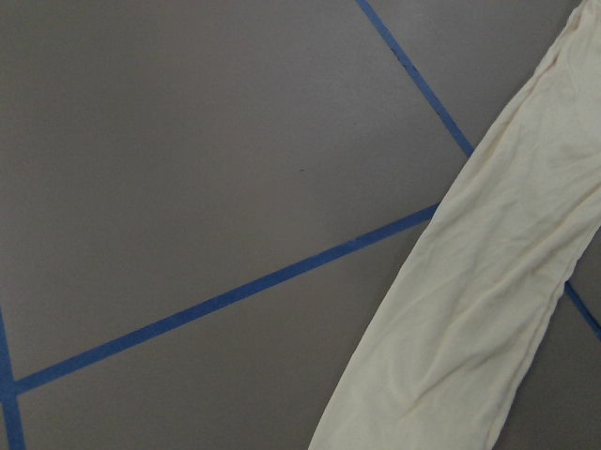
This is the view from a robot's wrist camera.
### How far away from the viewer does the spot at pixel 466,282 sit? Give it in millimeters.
Approximately 333 millimeters.

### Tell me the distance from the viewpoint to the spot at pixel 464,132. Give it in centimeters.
Approximately 39.2 centimeters.

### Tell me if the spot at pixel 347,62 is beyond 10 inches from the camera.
Yes.

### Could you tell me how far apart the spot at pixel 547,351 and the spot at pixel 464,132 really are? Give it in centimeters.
Approximately 19.4 centimeters.

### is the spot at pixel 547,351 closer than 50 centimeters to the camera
Yes.

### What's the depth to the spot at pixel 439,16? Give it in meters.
Approximately 0.450 meters.

